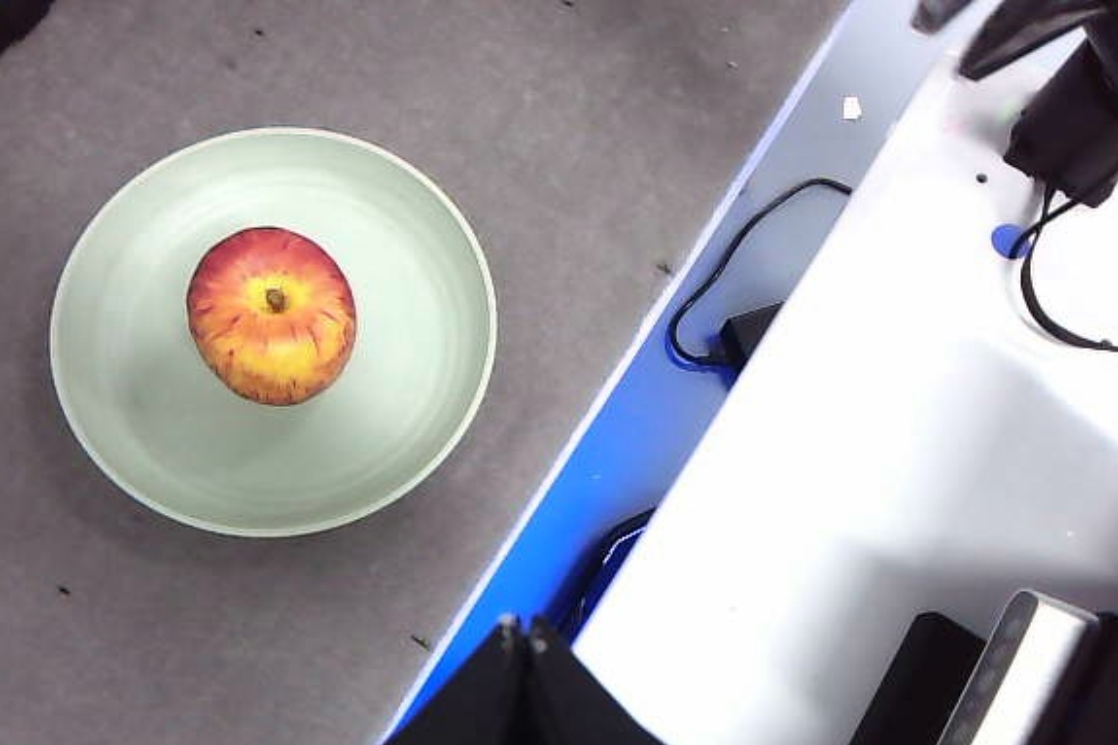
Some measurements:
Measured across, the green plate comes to 198 millimetres.
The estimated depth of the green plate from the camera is 412 millimetres.
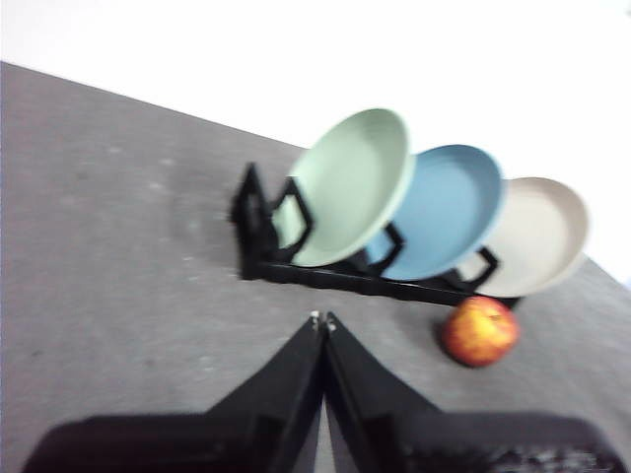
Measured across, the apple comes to 80 millimetres.
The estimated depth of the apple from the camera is 465 millimetres.
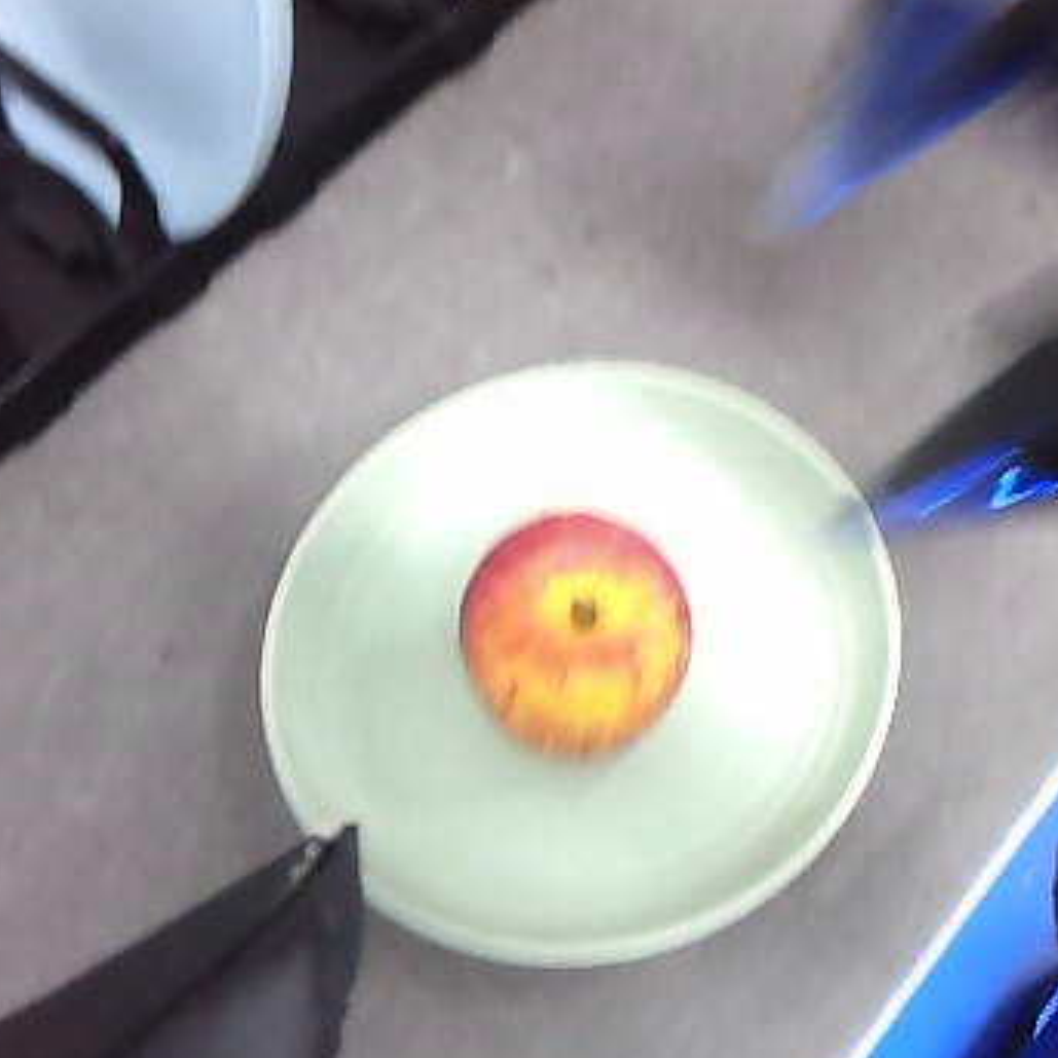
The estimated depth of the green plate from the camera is 435 millimetres.
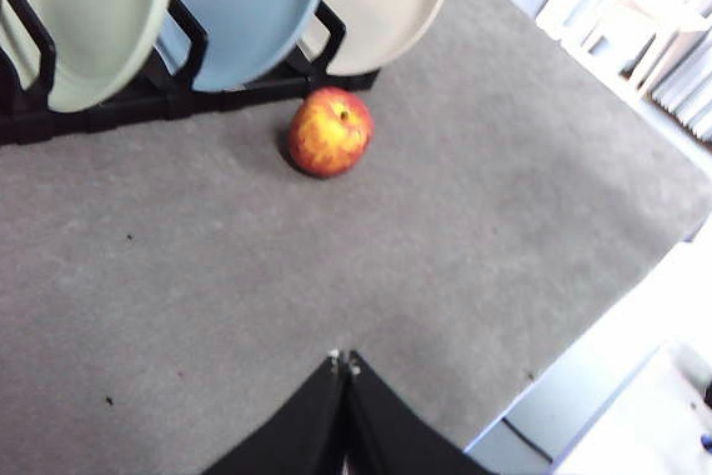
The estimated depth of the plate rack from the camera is 393 millimetres.
